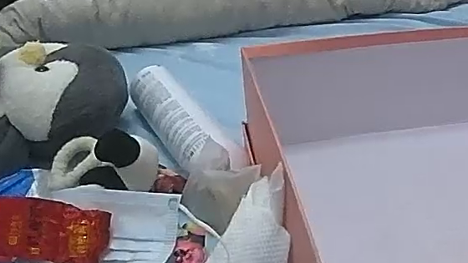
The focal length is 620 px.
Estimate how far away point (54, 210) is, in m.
0.53
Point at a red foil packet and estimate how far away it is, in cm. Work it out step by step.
Position in the image: (33, 230)
Edges: (45, 261), (54, 201)
Apparent span = sqrt((54 - 45)^2 + (261 - 201)^2) = 61 px
Real span ≈ 5.4 cm
Depth = focal length * real span / apparent span = 620 * 5.4 / 61 = 54.9 cm
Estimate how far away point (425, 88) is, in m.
0.62
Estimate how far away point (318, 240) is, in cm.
52.9
